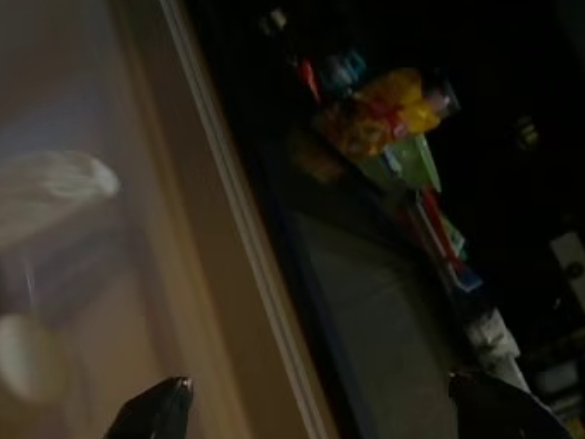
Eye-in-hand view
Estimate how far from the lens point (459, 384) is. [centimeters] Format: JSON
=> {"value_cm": 10.6}
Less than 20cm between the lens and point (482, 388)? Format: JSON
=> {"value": true}
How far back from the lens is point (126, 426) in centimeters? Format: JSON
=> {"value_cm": 8.7}
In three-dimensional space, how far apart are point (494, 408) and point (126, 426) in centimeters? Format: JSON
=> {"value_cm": 4.9}
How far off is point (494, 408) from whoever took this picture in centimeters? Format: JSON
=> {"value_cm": 9.4}
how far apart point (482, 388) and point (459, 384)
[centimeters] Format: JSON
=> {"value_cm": 0.6}
